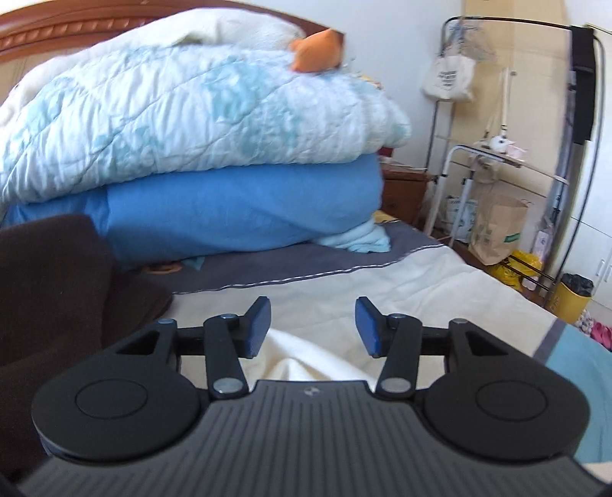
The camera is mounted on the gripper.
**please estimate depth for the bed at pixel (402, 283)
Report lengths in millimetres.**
Estimated at 461 millimetres.

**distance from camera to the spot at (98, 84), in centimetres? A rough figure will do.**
Its depth is about 26 centimetres.

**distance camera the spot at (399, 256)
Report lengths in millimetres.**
541 millimetres or so.

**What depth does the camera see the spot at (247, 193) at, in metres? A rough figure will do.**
It's 0.39 metres away.

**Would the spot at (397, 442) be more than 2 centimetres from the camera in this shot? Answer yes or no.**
yes

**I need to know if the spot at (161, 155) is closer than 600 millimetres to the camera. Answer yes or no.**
yes

